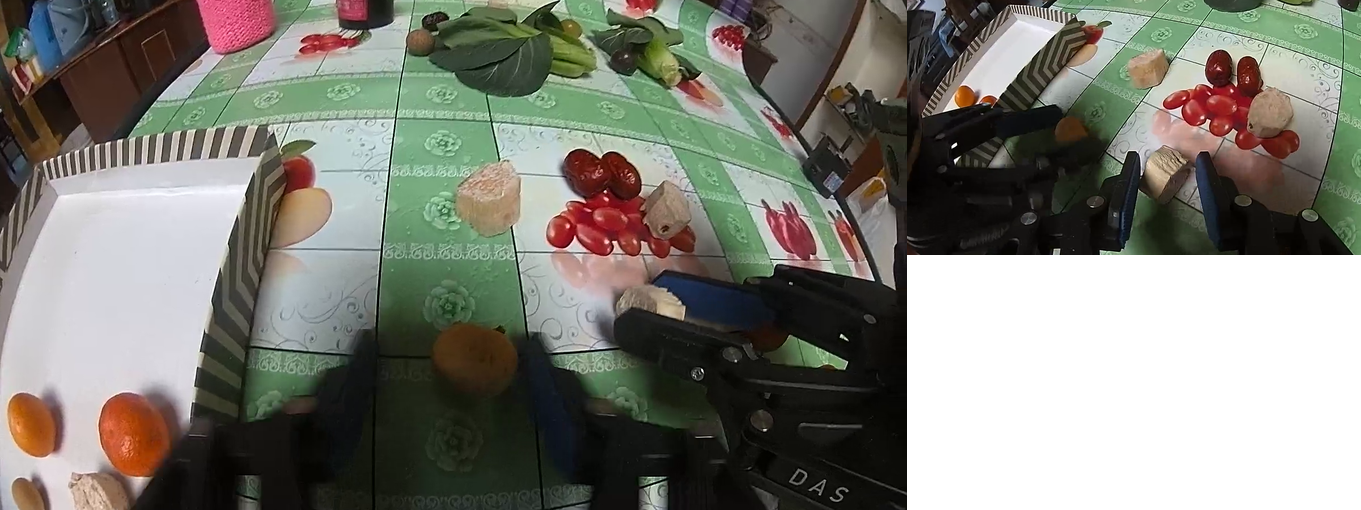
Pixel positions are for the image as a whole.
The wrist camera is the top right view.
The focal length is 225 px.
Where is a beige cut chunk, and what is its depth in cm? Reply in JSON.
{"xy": [1166, 178], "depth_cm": 10.7}
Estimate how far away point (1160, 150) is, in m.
0.12
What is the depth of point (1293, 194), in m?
0.10
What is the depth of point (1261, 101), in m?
0.12
